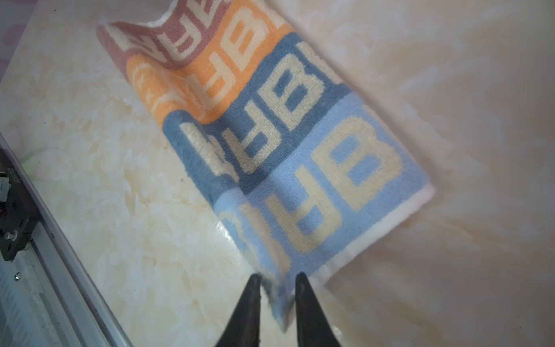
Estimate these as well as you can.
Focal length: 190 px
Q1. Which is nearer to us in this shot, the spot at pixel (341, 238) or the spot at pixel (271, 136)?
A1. the spot at pixel (341, 238)

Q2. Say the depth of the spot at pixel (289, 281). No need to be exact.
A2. 11 cm

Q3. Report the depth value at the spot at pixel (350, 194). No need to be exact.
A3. 10 cm

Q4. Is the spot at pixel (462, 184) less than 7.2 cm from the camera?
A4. nope

